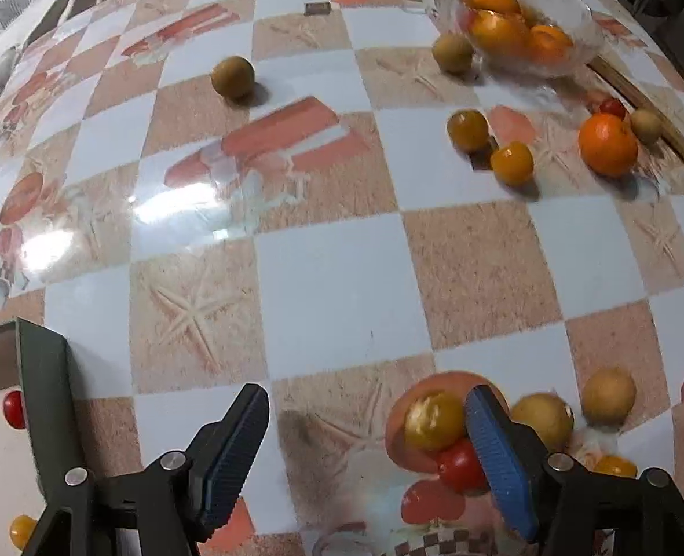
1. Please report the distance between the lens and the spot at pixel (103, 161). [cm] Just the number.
17.5
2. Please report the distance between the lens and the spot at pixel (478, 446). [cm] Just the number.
9.3
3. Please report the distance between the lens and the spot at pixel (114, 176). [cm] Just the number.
17.1
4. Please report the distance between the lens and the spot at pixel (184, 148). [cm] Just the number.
17.4
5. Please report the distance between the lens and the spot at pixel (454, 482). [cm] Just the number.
10.9
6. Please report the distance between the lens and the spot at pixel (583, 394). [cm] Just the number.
12.3
